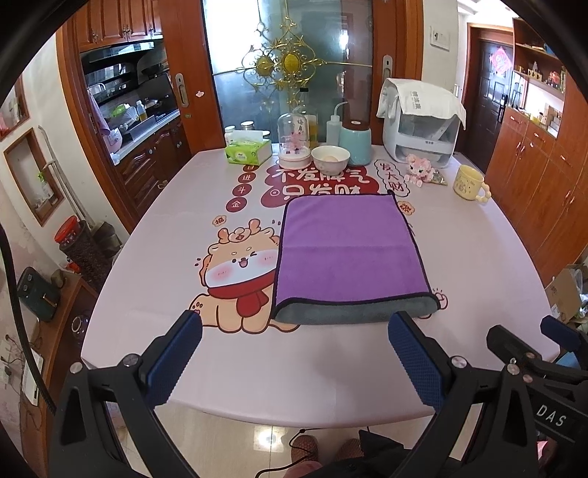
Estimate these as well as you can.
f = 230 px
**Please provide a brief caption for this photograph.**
Robot arms at a decorated table

**The purple towel @ (x=349, y=250) or the pink toy @ (x=419, y=173): which one is farther away from the camera?**
the pink toy

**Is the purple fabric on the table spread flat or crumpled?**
The purple fabric is spread flat on the table.

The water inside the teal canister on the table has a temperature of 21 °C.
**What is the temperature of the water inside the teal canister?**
The water inside the teal canister is at 21 °C.

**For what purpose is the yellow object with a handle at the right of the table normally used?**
It is normally used for holding and drinking beverages.

**Of point (x=342, y=117) and the yellow mug @ (x=470, y=182), which is a longer way from the camera?**
point (x=342, y=117)

**Out of the white bowl @ (x=330, y=158) and point (x=167, y=88), which one is the farther away?**
point (x=167, y=88)

